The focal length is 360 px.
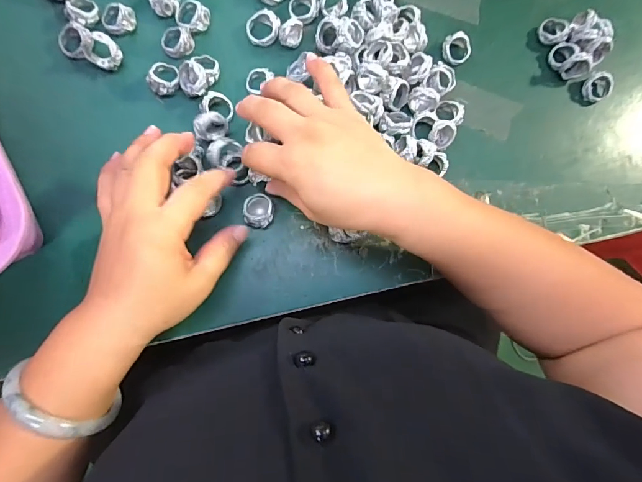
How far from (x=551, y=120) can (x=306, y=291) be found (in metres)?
0.293

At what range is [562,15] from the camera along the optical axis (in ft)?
1.216

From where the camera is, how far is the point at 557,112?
362mm

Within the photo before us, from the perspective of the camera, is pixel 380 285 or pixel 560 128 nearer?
pixel 380 285

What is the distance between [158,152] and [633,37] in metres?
0.492

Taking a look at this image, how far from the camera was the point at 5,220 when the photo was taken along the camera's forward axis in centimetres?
21.3

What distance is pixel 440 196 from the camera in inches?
9.50

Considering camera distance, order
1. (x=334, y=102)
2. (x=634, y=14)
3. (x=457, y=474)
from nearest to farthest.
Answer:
(x=457, y=474) < (x=334, y=102) < (x=634, y=14)

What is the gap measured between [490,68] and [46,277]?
437mm

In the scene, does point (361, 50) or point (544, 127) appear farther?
point (544, 127)

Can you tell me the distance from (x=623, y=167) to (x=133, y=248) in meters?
0.436

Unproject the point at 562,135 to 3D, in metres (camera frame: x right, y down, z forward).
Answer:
(0.238, -0.104, 0.358)

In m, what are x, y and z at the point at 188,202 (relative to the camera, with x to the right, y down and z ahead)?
(-0.086, -0.025, 0.235)

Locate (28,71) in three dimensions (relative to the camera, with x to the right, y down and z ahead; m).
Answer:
(-0.250, -0.145, 0.312)

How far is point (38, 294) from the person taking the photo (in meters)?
0.286

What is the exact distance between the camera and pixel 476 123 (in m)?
0.351

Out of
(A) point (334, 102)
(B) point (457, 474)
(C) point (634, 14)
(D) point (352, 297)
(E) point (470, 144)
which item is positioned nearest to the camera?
(B) point (457, 474)

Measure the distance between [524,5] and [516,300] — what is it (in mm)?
316

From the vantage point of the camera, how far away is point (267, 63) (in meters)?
0.337

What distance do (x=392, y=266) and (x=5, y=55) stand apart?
1.241 feet

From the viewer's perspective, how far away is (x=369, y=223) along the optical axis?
243 millimetres

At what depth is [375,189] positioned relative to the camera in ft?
0.774

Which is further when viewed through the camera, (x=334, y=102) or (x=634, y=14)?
(x=634, y=14)
